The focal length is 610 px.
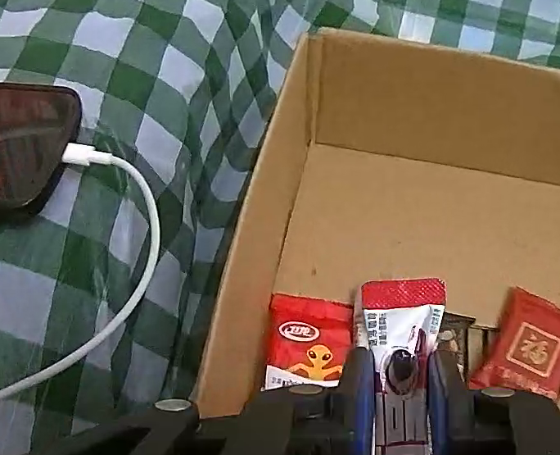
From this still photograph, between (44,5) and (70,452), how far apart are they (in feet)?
1.086

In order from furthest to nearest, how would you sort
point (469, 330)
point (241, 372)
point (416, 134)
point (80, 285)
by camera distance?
1. point (416, 134)
2. point (469, 330)
3. point (241, 372)
4. point (80, 285)

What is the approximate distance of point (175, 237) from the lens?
0.364 meters

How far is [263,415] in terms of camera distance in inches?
3.66

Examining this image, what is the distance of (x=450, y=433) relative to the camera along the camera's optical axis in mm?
95

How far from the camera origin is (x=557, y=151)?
0.397m

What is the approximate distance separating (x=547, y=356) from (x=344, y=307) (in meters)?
0.125

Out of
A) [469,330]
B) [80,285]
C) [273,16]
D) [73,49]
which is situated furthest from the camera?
[273,16]

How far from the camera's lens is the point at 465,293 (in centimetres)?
37.1

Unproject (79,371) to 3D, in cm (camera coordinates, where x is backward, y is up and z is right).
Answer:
(-27.0, -6.6, -9.6)

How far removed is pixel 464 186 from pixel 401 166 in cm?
4.8

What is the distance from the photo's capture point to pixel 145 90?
341 mm

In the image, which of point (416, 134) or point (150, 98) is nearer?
point (150, 98)

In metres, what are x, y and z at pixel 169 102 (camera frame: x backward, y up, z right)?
(-0.352, 0.072, -0.067)

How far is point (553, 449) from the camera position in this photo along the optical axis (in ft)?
0.251

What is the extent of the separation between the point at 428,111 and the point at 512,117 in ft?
0.190

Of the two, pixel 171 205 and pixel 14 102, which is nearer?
pixel 14 102

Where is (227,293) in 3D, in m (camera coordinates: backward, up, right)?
(-0.262, -0.028, -0.023)

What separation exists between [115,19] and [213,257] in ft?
0.563

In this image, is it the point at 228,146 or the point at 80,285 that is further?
the point at 228,146

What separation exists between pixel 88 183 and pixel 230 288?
0.091 metres

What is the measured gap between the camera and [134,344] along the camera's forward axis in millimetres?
331

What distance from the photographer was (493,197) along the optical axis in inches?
16.34
